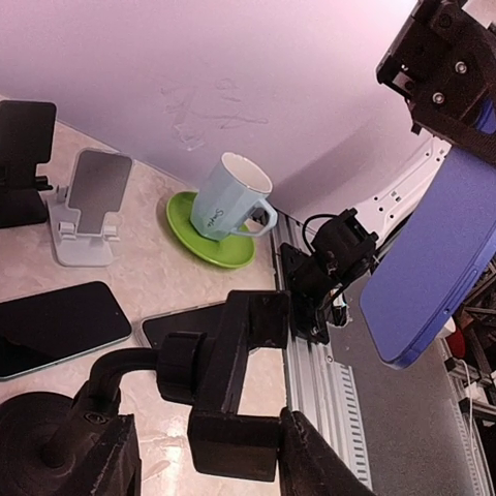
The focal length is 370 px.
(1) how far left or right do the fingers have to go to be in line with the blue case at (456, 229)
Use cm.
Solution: right by 9.9
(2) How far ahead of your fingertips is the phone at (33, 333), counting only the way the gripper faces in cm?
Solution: 17.0
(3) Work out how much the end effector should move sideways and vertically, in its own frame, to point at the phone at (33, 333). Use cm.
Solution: left by 15.1, then down by 11.0
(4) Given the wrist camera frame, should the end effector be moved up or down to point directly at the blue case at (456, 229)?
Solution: up
